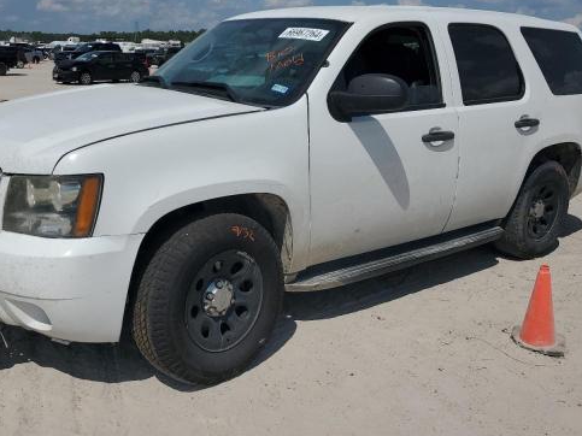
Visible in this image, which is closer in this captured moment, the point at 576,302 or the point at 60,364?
the point at 60,364

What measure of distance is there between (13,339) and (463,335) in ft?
9.06

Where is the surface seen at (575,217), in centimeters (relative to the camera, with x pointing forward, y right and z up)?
(728, 310, 1)

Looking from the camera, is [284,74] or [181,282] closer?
[181,282]

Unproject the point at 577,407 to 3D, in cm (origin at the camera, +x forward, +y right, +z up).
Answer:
(345, 147, -97)

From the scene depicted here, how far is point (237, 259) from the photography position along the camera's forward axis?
3403 mm

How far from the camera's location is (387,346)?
13.1 ft

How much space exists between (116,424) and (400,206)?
212 cm

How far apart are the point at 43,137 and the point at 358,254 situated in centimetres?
208

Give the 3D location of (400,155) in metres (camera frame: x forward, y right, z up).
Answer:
(4.03, 0.67, 0.38)

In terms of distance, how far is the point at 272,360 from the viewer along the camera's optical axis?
3.77 m

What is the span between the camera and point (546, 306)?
13.2 ft

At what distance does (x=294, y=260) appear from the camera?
3.76 m

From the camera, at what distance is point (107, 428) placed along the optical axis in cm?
308

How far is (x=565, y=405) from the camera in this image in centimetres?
346

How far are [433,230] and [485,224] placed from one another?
86 cm

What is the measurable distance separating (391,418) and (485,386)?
0.66m

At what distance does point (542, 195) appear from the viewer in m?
5.45

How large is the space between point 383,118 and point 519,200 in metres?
1.87

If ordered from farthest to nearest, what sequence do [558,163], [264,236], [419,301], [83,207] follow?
[558,163] → [419,301] → [264,236] → [83,207]

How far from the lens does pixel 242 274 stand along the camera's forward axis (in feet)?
11.4

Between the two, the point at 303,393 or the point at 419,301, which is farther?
the point at 419,301

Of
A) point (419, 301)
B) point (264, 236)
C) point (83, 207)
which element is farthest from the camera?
point (419, 301)
